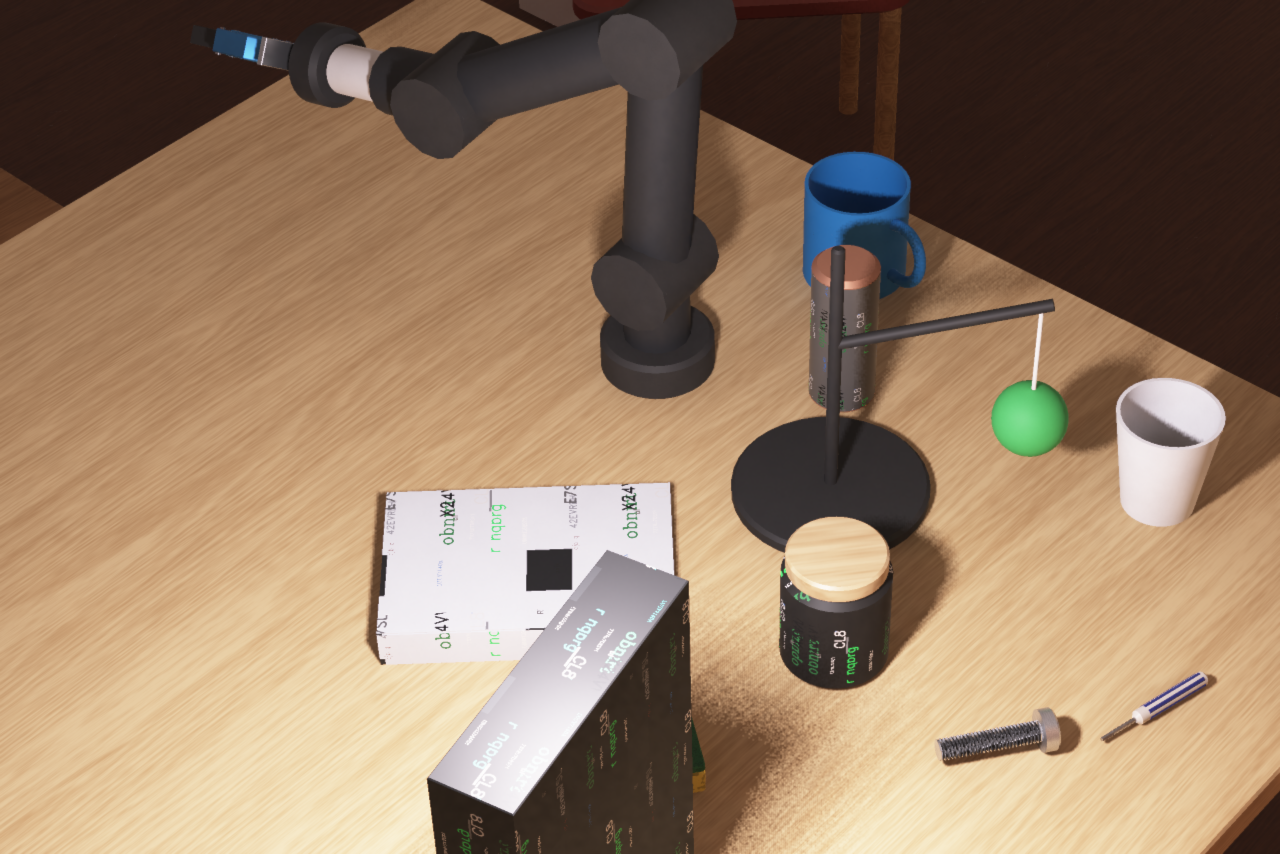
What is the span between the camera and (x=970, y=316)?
183.3 cm

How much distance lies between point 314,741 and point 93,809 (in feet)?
0.516

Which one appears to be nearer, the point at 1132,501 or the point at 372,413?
the point at 1132,501

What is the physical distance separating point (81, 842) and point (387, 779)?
210 mm

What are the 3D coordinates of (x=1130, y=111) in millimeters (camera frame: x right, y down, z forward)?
(738, -475, 3850)

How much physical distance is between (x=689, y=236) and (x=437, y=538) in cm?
30.9

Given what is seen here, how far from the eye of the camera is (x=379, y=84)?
199.8cm

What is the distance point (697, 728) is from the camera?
70.60 inches

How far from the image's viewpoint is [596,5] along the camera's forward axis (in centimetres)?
326.8

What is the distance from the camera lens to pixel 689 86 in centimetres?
186.3

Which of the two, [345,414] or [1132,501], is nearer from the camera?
[1132,501]

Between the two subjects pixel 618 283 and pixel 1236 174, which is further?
pixel 1236 174

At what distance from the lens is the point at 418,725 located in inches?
70.94

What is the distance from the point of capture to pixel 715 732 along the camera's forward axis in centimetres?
179.0

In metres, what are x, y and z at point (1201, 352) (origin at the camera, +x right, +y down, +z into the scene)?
(0.755, -0.100, 3.439)

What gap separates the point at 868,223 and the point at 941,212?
5.340 feet

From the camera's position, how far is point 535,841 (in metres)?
1.394
